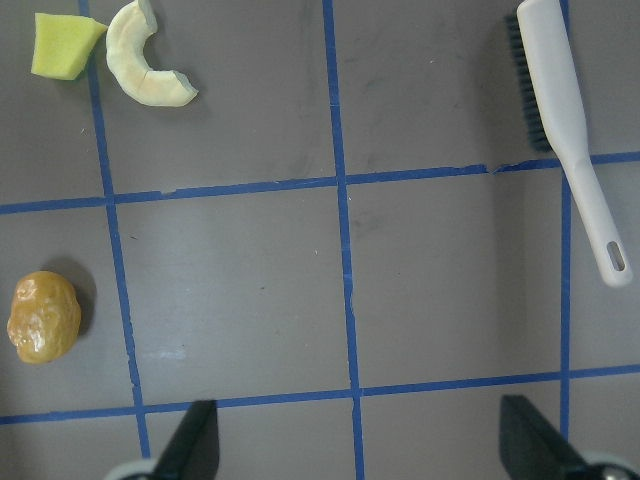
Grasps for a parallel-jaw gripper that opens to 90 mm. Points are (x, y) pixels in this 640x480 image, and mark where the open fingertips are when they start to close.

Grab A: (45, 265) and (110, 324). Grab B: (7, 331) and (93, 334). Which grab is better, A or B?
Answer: B

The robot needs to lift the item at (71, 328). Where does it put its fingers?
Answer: [[6, 309], [92, 314]]

